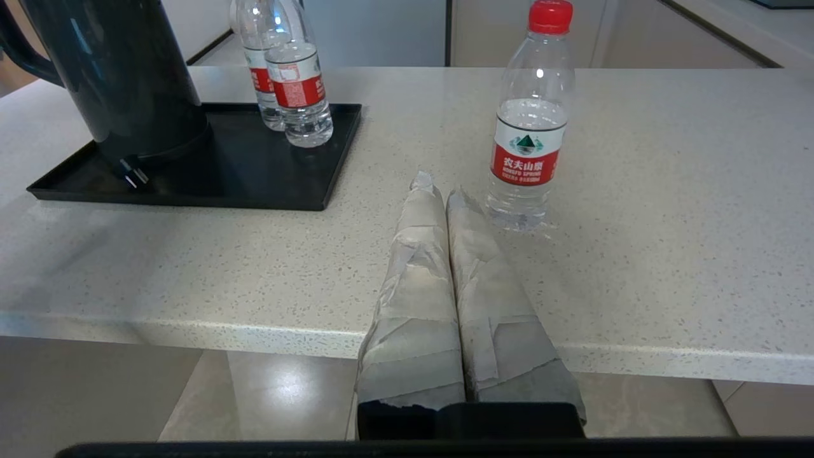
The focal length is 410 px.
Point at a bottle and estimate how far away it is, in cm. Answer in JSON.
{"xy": [538, 75], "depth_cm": 31.1}
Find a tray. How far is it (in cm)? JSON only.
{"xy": [250, 172], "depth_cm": 48.3}
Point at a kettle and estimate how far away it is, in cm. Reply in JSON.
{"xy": [117, 64], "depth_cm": 43.2}
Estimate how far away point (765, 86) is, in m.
0.641
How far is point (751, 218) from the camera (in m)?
0.403
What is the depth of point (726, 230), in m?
0.389
